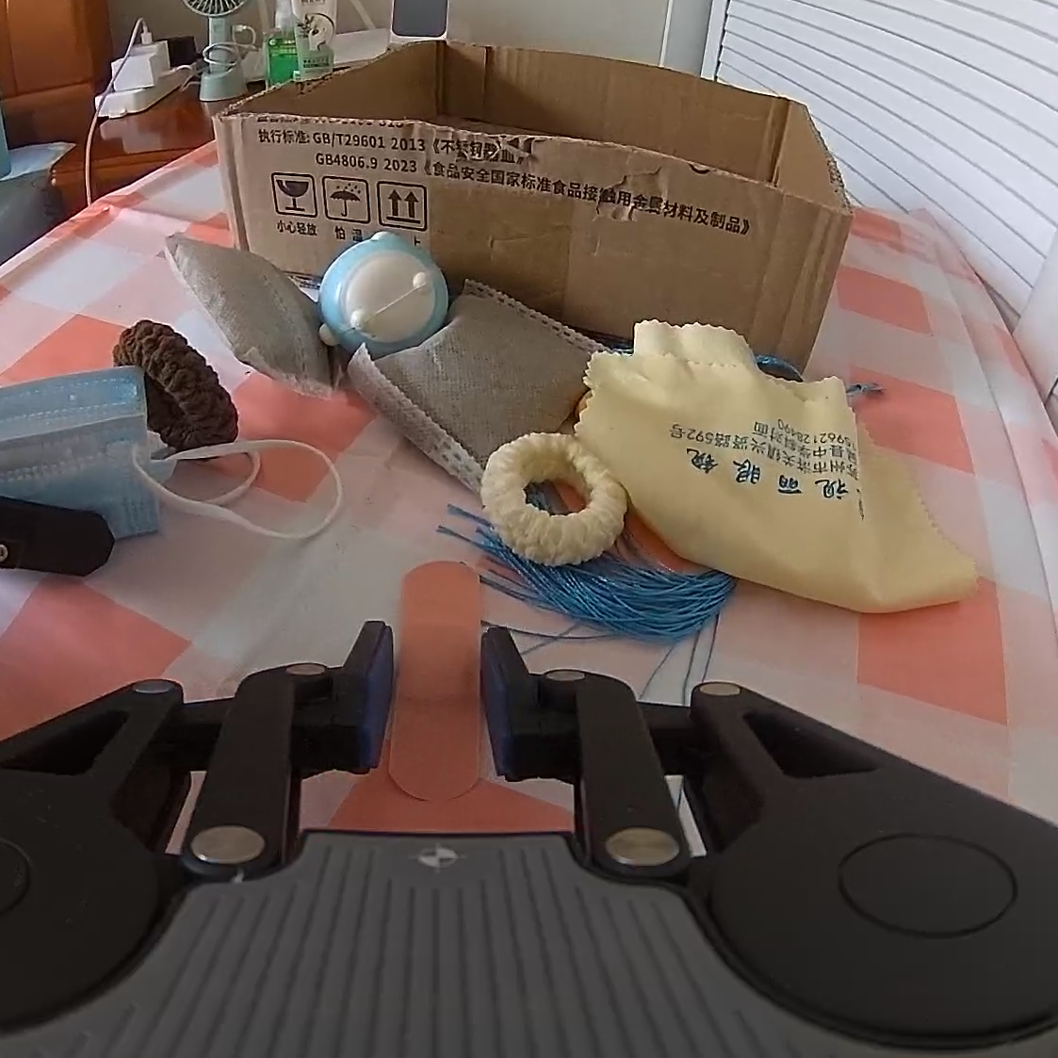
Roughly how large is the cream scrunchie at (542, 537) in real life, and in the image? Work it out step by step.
Actual span ≈ 4.0 cm
Opposite edges: (504, 445), (598, 555)
Span in pixels = √((598 - 504)² + (555 - 445)²) = 145 px
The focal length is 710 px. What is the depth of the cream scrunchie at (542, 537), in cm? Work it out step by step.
Depth = focal length × actual span / span in pixels = 710 × 4.0 / 145 = 19.6 cm
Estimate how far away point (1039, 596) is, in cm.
17.2
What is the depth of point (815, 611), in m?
0.17
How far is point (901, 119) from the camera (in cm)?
45.5
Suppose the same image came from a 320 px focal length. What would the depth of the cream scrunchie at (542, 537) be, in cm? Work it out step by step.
Depth = focal length × actual span / span in pixels = 320 × 4.0 / 145 = 8.8 cm
